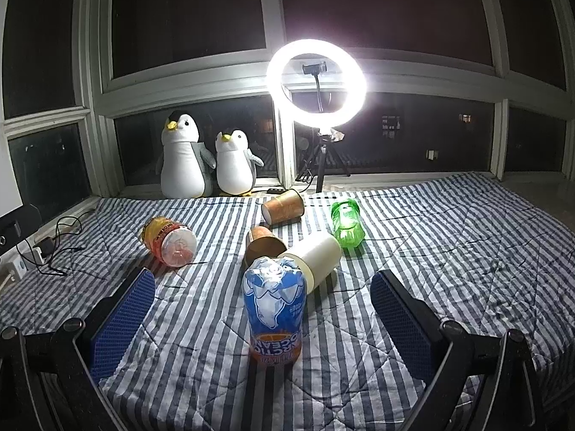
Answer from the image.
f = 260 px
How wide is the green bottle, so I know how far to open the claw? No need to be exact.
approx. 54 mm
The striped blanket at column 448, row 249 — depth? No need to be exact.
approx. 427 mm
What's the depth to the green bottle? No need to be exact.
approx. 488 mm
